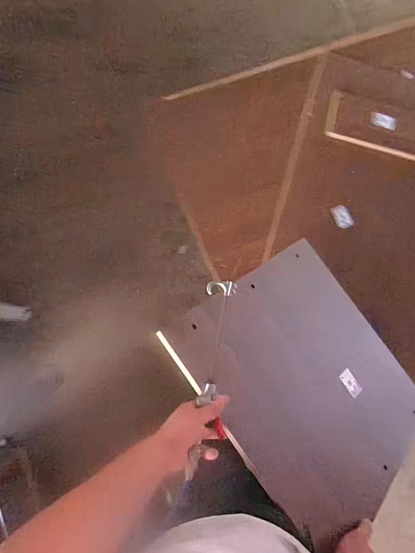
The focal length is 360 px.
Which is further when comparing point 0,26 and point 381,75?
point 0,26

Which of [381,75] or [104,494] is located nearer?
[104,494]

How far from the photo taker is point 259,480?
0.634 metres

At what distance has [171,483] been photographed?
54.3 centimetres

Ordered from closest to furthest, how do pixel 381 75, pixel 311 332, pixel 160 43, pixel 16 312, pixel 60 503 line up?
pixel 60 503
pixel 311 332
pixel 381 75
pixel 16 312
pixel 160 43

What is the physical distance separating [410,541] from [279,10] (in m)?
2.632

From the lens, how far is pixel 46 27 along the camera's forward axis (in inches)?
65.14

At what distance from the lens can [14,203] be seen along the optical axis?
4.790 feet

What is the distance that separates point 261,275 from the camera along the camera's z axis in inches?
35.57

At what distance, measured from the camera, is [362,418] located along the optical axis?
2.603ft

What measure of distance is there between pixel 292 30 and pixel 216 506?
216.8 cm

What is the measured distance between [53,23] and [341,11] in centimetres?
131.8

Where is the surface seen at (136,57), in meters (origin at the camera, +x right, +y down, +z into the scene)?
(-0.376, -1.164, 1.958)

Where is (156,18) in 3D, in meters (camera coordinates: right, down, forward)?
(-0.267, -1.355, 1.938)

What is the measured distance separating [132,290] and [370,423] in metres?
0.961

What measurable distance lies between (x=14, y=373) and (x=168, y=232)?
860mm

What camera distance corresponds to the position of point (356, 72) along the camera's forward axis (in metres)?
1.156

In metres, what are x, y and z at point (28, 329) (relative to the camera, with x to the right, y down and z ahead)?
(-0.730, 0.221, 1.482)

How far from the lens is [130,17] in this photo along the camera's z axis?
6.132 feet

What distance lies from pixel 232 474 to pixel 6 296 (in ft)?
3.911

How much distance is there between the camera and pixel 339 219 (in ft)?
3.573

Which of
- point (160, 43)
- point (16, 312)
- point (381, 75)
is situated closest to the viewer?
point (381, 75)

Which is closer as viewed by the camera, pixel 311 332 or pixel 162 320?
pixel 311 332
